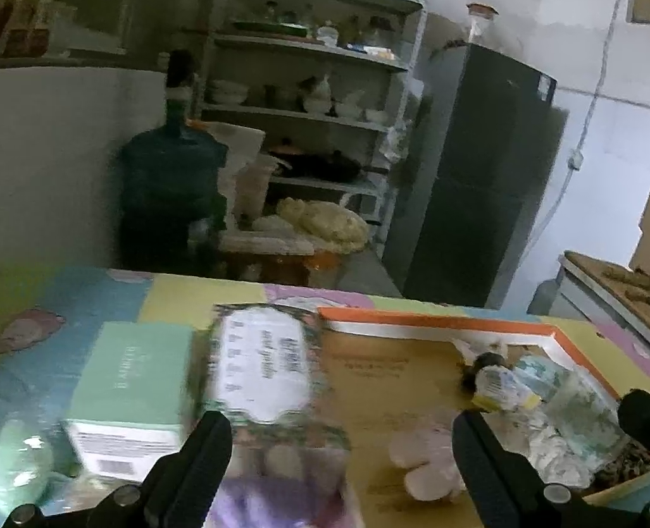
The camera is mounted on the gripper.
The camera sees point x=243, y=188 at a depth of 1.4 m.
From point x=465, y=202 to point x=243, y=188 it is 1.2 m.
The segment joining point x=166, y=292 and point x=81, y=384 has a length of 0.2 m.
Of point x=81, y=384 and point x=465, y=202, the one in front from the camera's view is point x=81, y=384.
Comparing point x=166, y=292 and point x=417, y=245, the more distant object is point x=417, y=245.
